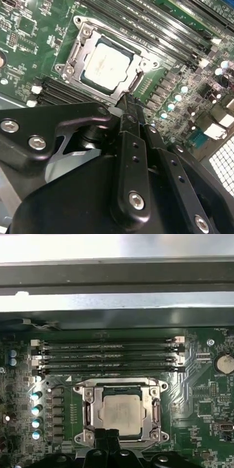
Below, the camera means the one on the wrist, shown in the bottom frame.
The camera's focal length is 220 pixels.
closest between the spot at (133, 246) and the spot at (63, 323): the spot at (63, 323)
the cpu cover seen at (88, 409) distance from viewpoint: 9.1 inches
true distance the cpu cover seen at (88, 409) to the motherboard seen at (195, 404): 4.6 inches
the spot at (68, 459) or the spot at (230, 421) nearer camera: the spot at (68, 459)
